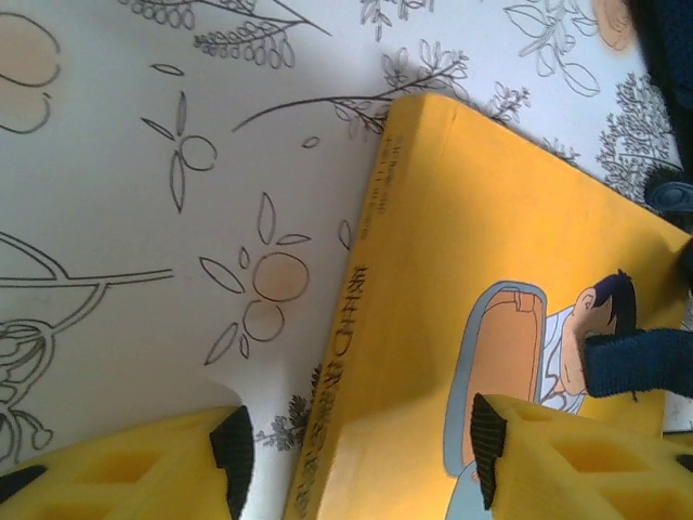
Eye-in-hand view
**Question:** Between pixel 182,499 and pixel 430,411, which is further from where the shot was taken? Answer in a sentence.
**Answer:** Of the two, pixel 430,411 and pixel 182,499, the farther is pixel 430,411.

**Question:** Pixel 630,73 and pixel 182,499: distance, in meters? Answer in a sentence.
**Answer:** Pixel 630,73 and pixel 182,499 are 0.18 m apart.

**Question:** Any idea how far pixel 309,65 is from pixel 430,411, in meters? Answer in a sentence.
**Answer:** The distance from pixel 309,65 to pixel 430,411 is 0.09 m.

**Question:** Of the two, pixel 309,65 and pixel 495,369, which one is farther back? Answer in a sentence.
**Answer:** Of pixel 309,65 and pixel 495,369, the more distant from the viewpoint is pixel 495,369.

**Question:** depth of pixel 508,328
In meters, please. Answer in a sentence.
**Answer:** From where the picture was taken, pixel 508,328 is about 0.12 m away.

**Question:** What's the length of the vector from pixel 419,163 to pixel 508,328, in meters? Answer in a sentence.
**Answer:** A straight line from pixel 419,163 to pixel 508,328 would be 0.06 m long.

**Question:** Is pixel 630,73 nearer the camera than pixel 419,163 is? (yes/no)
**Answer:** No

